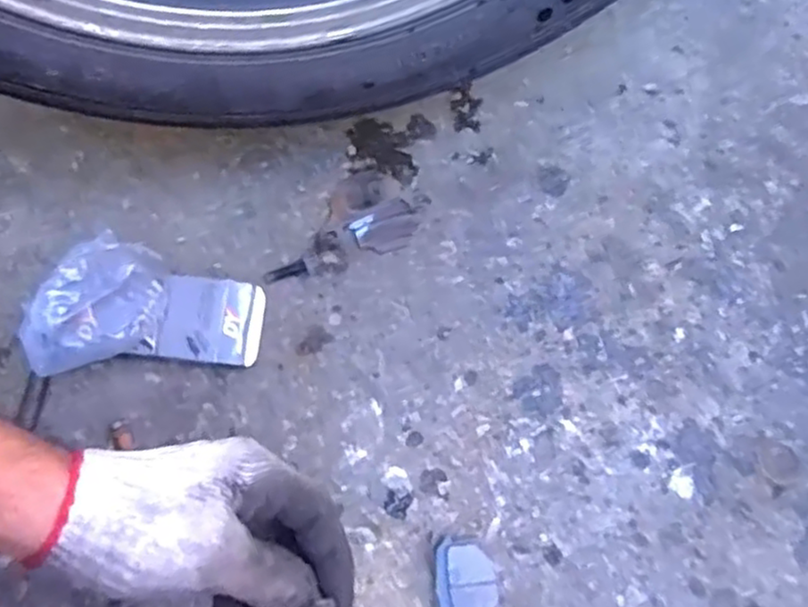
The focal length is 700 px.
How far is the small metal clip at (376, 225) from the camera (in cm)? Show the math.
Endpoints: (354, 242), (414, 213)
Real span ≈ 4.7 cm
Apparent span = √((414 − 354)² + (242 − 213)²) = 67 px
Depth = focal length × real span / apparent span = 700 × 4.7 / 67 = 49.1 cm
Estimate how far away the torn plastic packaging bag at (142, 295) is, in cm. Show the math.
Endpoints: (24, 308), (265, 295)
Real span ≈ 15.7 cm
Apparent span = √((265 − 24)² + (308 − 295)²) = 241 px
Depth = focal length × real span / apparent span = 700 × 15.7 / 241 = 45.6 cm
